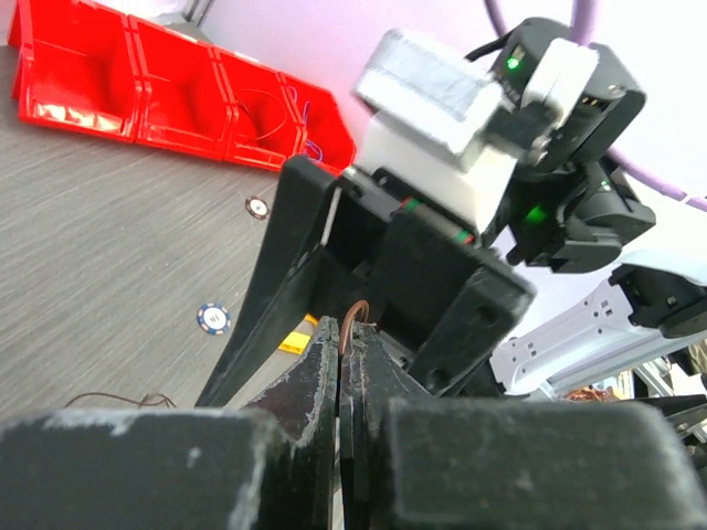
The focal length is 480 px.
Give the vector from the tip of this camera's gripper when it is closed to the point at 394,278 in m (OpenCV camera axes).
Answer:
(0.020, -0.013, 0.049)

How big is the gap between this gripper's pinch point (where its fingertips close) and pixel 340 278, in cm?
6.6

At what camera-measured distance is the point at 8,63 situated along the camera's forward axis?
56.8 cm

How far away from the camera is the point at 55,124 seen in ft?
1.753

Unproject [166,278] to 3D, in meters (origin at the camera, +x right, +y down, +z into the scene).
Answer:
(-0.217, 0.016, 0.553)

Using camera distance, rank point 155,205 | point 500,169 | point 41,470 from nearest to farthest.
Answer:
point 41,470 < point 500,169 < point 155,205

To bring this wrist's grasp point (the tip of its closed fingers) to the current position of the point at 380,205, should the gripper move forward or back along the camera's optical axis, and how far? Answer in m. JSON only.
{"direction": "forward", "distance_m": 0.041}

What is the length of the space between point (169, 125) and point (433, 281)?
606 mm

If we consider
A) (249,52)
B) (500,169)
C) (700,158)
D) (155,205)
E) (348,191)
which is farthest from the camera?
(249,52)

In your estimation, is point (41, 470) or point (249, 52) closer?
point (41, 470)

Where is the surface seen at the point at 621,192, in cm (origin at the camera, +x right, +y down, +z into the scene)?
(16.3, -4.4, 28.8)

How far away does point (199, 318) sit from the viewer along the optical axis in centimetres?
55.2

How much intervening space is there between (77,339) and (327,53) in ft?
2.068

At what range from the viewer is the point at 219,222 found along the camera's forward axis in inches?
25.56

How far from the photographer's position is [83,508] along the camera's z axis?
2.9 centimetres

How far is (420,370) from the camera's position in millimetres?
190

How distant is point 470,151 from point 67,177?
533 millimetres

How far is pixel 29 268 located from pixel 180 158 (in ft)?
0.864

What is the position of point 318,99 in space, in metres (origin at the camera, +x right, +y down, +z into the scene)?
(-0.063, -0.299, 0.863)

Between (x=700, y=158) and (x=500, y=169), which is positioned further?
(x=700, y=158)

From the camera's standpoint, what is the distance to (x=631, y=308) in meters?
0.487

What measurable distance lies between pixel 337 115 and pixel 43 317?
58.0 cm

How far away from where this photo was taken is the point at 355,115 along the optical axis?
88.2 cm

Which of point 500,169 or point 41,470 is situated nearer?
point 41,470

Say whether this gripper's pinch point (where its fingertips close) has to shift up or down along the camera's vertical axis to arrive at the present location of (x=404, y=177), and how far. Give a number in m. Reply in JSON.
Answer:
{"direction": "up", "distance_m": 0.053}

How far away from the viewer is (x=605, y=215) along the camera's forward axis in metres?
0.265

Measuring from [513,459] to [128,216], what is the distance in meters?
0.603
